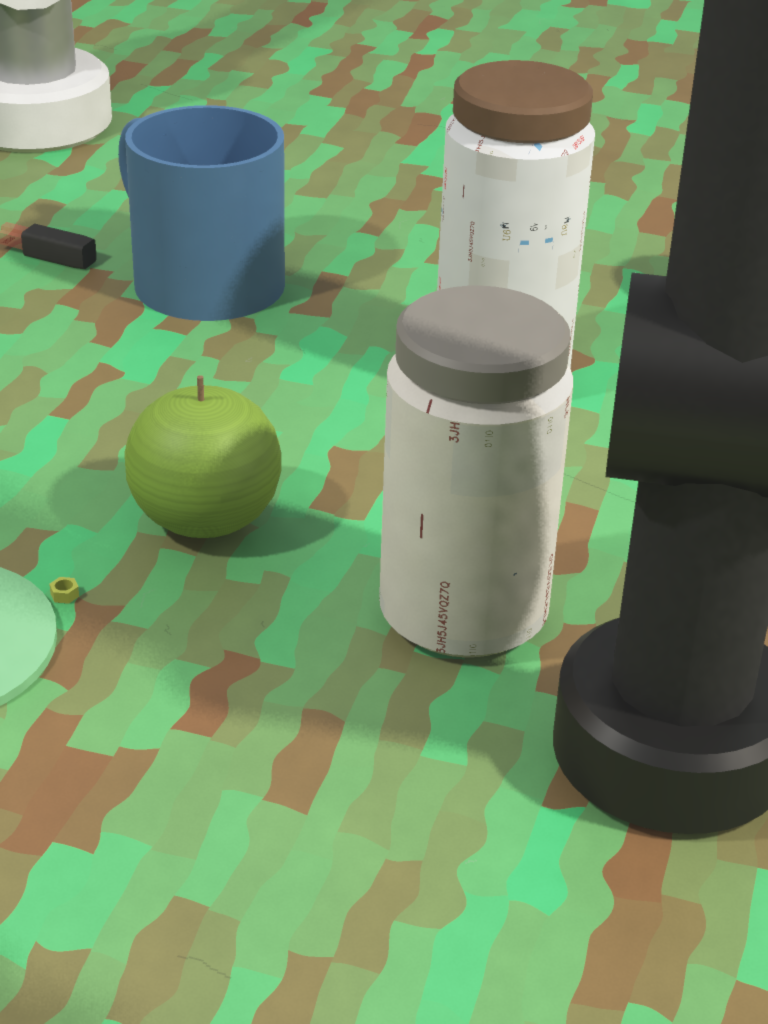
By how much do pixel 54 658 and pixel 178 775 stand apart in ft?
0.255

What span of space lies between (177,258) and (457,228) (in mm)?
152

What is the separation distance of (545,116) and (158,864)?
1.111 ft

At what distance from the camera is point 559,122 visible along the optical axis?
2.275ft

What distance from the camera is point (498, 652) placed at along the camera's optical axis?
2.035ft

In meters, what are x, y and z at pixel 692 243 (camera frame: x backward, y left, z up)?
(-0.466, -0.084, 0.073)

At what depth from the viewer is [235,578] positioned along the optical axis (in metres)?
0.660

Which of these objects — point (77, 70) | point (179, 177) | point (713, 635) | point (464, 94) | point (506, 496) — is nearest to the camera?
point (713, 635)

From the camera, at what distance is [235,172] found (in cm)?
78.6

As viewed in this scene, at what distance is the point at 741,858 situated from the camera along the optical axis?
547 millimetres

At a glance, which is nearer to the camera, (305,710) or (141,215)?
(305,710)

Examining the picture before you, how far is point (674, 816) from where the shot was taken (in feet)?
1.792

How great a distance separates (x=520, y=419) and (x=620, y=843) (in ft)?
0.464

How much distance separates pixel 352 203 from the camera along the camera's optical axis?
0.940 m

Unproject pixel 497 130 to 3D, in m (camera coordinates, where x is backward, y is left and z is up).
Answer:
(-0.695, -0.046, 0.155)

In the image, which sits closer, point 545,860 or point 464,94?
point 545,860

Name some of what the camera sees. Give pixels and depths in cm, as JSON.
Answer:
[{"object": "jar", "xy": [517, 182], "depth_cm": 70.2}, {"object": "mug", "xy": [205, 211], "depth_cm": 79.3}]

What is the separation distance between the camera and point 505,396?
558 mm
